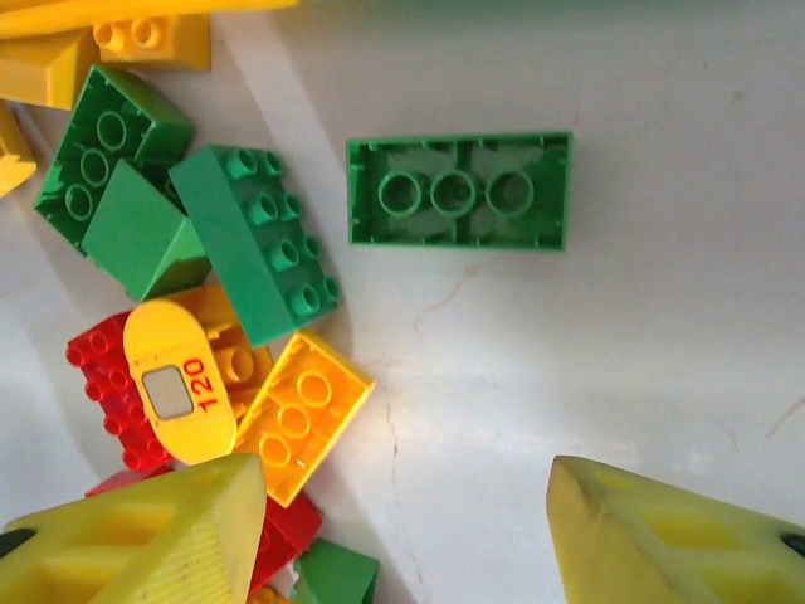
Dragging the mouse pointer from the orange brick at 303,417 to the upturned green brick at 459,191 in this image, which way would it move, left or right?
Right.
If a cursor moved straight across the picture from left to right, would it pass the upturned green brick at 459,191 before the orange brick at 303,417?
No.
